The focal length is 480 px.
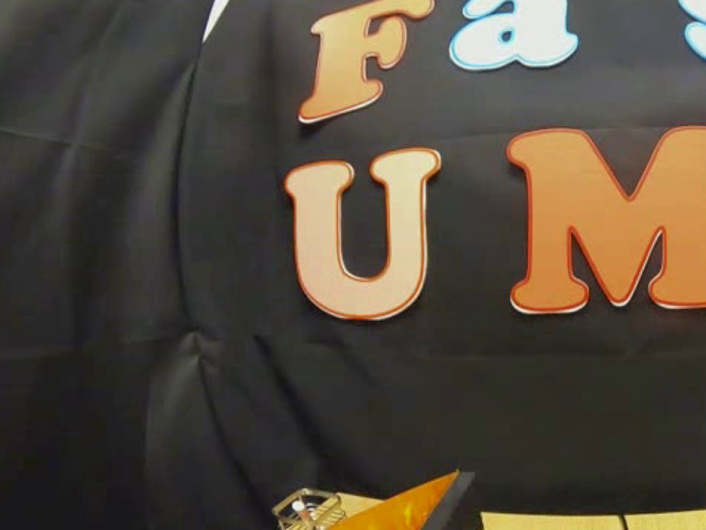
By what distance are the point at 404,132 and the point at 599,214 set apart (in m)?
0.384

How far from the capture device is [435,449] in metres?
0.767

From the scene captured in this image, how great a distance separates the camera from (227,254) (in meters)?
0.976

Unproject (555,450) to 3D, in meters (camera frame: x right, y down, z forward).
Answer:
(0.293, 0.340, 0.651)

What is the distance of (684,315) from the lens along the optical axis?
0.552m

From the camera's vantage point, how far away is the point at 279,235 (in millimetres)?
929

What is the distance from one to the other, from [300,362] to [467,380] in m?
0.339

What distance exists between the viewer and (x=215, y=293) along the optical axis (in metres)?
0.963

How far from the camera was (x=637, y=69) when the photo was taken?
0.629 metres

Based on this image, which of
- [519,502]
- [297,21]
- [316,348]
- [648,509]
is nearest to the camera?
[648,509]

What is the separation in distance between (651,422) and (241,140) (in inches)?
39.43

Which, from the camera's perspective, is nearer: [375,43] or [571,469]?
[571,469]

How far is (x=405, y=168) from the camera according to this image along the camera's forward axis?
78.2 centimetres

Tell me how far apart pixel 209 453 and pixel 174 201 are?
57.0 cm

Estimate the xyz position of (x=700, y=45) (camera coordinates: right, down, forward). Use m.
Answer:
(0.549, -0.455, 0.576)

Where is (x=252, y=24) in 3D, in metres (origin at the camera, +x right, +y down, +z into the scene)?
(-0.358, -0.706, 1.149)

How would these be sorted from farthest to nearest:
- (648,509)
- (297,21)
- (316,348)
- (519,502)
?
(297,21) → (316,348) → (519,502) → (648,509)

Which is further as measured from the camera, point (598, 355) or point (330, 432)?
point (330, 432)

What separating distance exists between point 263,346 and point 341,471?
1.057 ft

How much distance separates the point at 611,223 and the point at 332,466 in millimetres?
775

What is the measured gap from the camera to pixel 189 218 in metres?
0.977

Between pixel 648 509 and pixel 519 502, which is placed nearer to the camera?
pixel 648 509

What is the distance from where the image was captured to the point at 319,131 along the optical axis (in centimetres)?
91.8
